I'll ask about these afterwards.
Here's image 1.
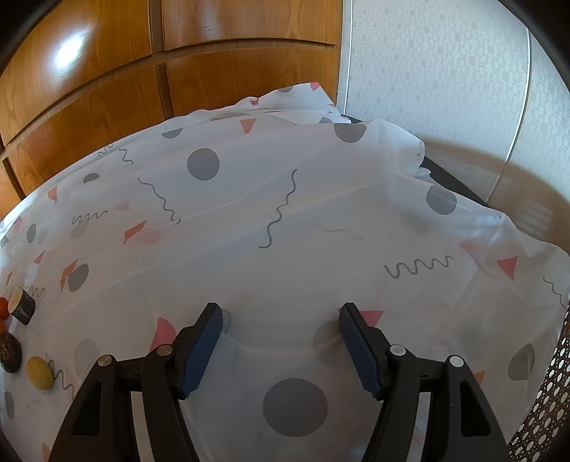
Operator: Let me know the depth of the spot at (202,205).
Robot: The spot at (202,205) sits 7.1 inches from the camera.
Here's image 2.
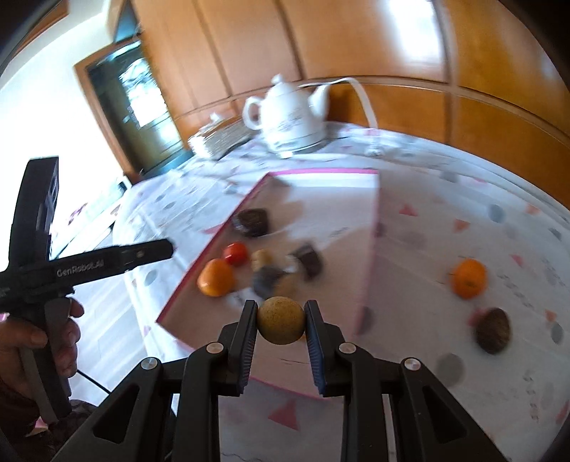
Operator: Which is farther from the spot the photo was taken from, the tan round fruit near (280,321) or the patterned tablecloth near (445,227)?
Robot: Of the tan round fruit near (280,321) and the patterned tablecloth near (445,227), the one with the larger depth is the patterned tablecloth.
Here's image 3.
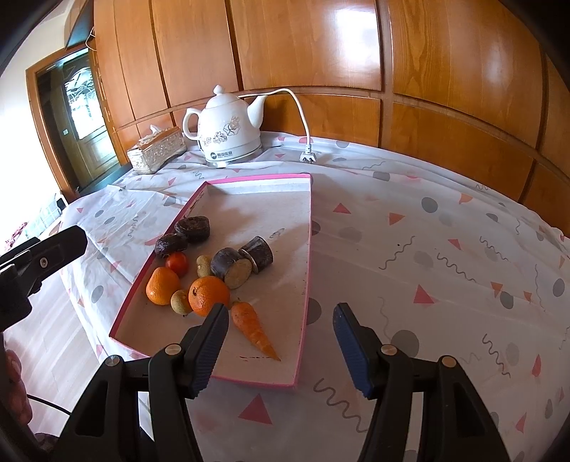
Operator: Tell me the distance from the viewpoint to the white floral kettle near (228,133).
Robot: In this image, the depth of the white floral kettle near (228,133) is roughly 16.6 inches.
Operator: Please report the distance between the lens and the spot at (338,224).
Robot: The spot at (338,224) sits 11.3 inches from the camera.
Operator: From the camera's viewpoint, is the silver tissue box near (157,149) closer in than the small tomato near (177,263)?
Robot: no
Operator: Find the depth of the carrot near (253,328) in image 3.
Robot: The distance from the camera to the carrot near (253,328) in image 3 is 6.9 inches.
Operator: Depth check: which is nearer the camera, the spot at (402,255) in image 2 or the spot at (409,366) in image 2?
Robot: Of the two, the spot at (402,255) in image 2 and the spot at (409,366) in image 2, the one nearest the camera is the spot at (409,366) in image 2.
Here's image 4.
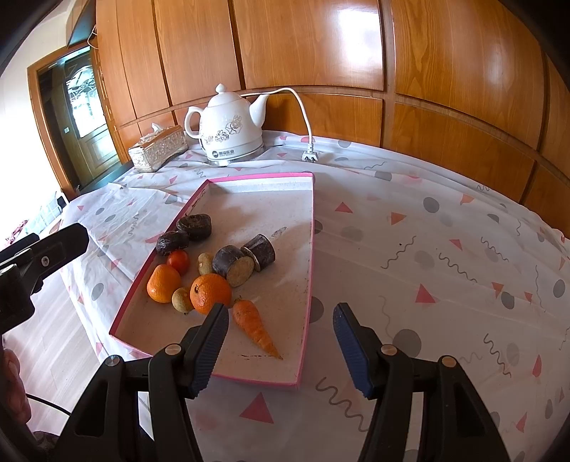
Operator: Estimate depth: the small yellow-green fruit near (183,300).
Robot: The distance from the camera to the small yellow-green fruit near (183,300) is 7.5 inches.
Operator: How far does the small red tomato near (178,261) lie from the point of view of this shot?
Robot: The camera sees the small red tomato near (178,261) at a depth of 9.0 inches.
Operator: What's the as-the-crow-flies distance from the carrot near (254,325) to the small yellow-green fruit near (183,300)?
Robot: The distance from the carrot near (254,325) to the small yellow-green fruit near (183,300) is 3.0 inches.
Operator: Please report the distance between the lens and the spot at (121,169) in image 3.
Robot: From the lens, the spot at (121,169) in image 3 is about 28.3 inches away.
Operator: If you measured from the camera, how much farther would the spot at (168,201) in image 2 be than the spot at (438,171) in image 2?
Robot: Along the optical axis, the spot at (168,201) in image 2 is offset behind the spot at (438,171) in image 2 by 9.6 inches.
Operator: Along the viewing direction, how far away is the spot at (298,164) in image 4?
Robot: Seen from the camera, the spot at (298,164) in image 4 lies at a depth of 14.5 inches.
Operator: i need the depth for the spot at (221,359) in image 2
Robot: The range from the camera to the spot at (221,359) in image 2 is 2.8 inches.
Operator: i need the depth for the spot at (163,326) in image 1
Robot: The spot at (163,326) in image 1 is at a depth of 4.4 inches.
